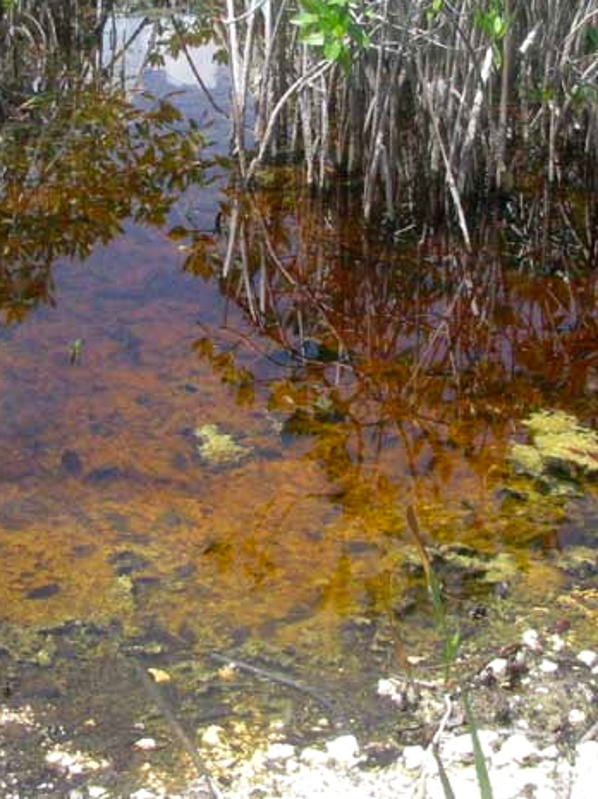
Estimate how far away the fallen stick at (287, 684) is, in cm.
244.3
